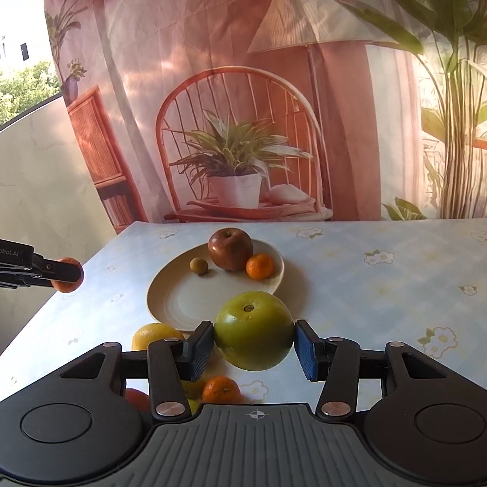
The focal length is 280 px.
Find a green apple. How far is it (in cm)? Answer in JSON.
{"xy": [255, 324], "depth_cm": 12.6}
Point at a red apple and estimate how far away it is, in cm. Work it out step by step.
Position in the image: (230, 246)
Opposite edges: (208, 249), (253, 249)
Size in pixels = 253 - 208 = 45 px
True size ≈ 6.4 cm
Depth = focal length · true size / size in pixels = 280 · 6.4 / 45 = 39.8 cm
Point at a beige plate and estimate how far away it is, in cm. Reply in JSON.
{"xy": [182, 299], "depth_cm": 38.9}
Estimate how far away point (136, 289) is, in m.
0.443
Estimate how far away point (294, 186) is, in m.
0.592
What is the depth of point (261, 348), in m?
0.126
